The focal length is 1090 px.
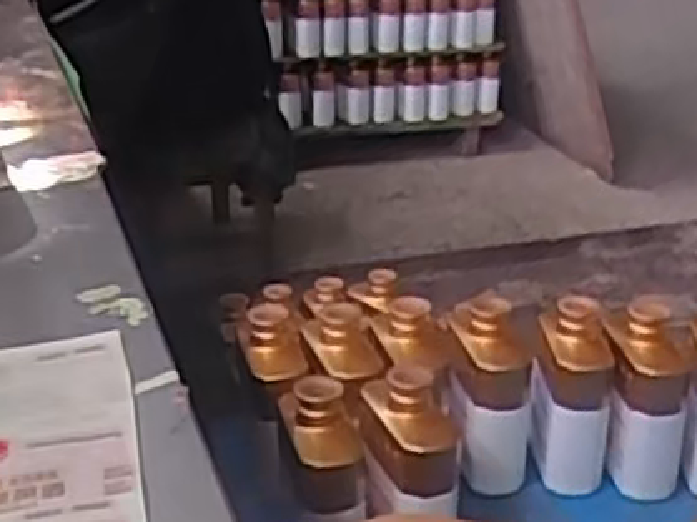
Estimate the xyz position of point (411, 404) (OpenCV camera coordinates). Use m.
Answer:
(0.050, 0.115, 0.869)

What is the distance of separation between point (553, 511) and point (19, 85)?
0.668 meters

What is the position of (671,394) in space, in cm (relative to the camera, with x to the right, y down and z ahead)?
(28.8, 12.0, 97.9)

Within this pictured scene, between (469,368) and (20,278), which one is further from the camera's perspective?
(469,368)

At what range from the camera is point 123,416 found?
0.507 metres

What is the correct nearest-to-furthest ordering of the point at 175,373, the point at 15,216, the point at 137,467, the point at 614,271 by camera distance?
the point at 137,467 → the point at 175,373 → the point at 15,216 → the point at 614,271

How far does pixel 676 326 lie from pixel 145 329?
0.573 meters

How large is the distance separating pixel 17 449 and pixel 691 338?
2.258 feet

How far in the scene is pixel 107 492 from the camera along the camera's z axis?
453 mm

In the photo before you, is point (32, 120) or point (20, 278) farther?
point (32, 120)

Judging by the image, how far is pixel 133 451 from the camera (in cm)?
47.8

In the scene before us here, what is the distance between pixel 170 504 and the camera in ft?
1.462

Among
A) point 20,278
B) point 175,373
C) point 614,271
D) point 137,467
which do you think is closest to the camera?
point 137,467

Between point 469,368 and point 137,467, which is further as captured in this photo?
point 469,368

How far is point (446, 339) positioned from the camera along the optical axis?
3.280ft

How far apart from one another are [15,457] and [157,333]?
4.73 inches

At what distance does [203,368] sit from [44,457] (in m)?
1.016

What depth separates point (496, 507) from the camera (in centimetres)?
103.9

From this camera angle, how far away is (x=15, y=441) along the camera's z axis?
49.0 cm

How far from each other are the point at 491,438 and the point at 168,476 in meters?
0.607

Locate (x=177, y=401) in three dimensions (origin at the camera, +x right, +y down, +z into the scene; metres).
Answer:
(-0.081, 0.066, 0.511)

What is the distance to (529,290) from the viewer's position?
1906mm

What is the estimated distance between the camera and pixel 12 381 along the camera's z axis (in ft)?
1.802
